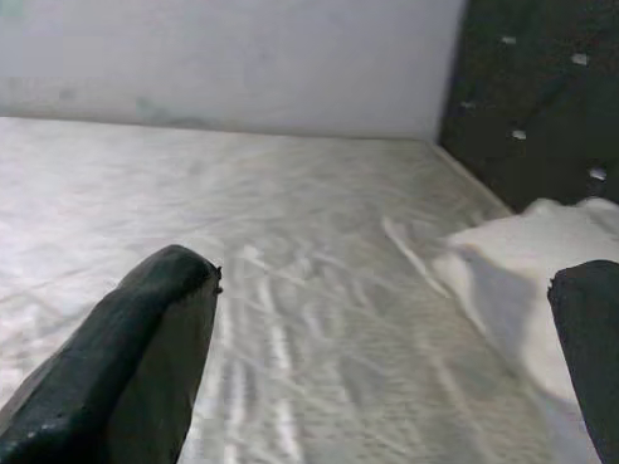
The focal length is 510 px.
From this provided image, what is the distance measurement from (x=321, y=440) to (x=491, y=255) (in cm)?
36.5

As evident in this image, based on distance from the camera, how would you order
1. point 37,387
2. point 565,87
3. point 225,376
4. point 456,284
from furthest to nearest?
point 565,87
point 456,284
point 225,376
point 37,387

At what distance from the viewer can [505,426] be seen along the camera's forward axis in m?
0.584

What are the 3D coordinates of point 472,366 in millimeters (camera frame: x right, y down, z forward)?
(222, 183, 675)

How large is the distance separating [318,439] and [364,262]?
0.394 meters

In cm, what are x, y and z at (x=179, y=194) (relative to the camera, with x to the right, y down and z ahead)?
(-25.5, -7.3, 103.9)

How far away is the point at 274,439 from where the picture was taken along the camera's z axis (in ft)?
1.751

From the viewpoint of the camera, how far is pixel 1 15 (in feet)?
4.116

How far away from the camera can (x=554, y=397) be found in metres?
0.531

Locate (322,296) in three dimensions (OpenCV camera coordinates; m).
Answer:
(0.022, 0.099, 0.781)

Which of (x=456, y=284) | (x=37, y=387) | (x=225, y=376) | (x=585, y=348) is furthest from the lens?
(x=456, y=284)

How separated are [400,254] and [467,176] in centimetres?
48.5

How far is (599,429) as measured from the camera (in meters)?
0.083

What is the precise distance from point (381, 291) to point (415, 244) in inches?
7.42

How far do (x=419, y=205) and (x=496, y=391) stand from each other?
1.814 feet

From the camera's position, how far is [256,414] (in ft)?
1.841

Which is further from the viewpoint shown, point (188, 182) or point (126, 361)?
point (188, 182)

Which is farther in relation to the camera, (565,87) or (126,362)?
(565,87)

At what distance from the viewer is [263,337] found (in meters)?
0.678

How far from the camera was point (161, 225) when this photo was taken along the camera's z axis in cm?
91.8

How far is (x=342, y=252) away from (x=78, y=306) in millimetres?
425

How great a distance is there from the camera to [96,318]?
74 millimetres

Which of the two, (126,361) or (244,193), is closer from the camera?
(126,361)
